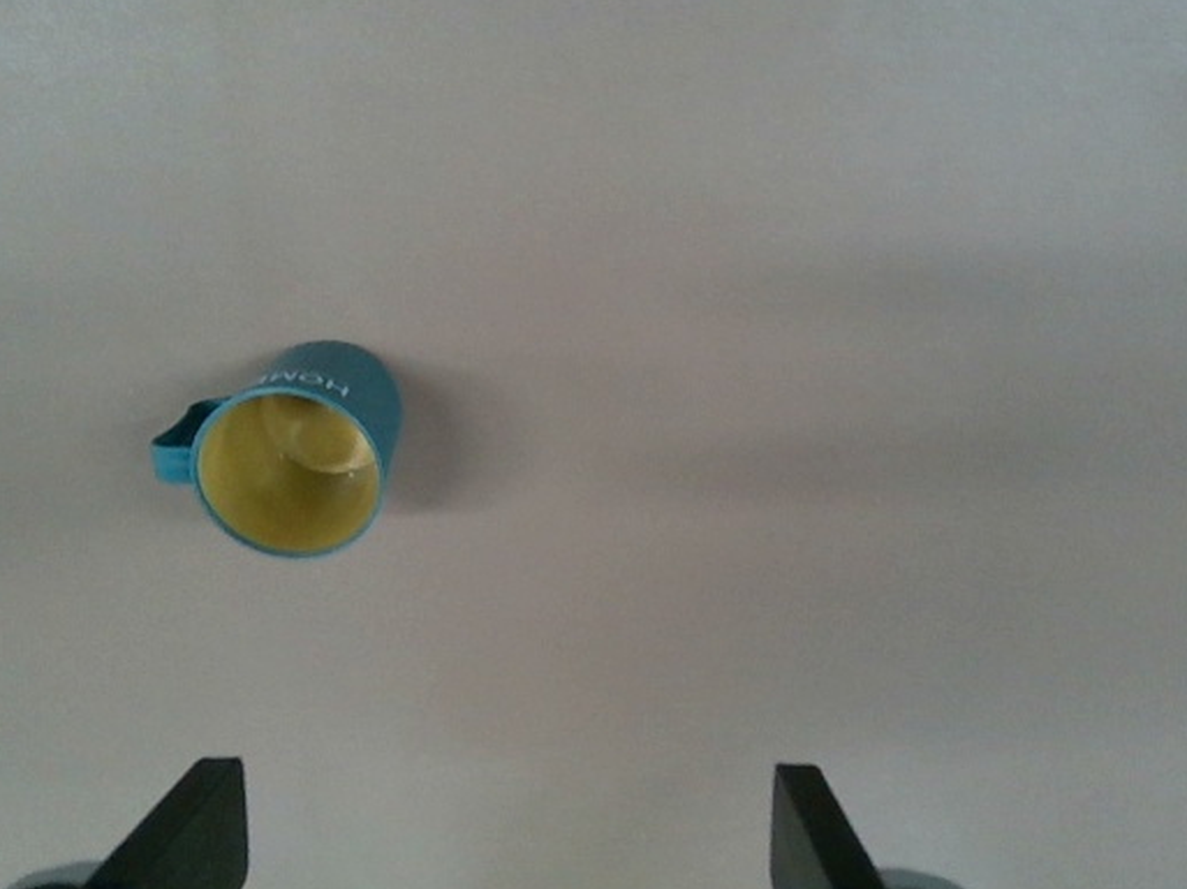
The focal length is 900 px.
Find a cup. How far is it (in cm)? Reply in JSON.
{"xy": [285, 459], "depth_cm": 48.3}
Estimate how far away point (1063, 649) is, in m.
0.561
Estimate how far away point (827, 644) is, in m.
0.550
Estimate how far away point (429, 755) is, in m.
0.565
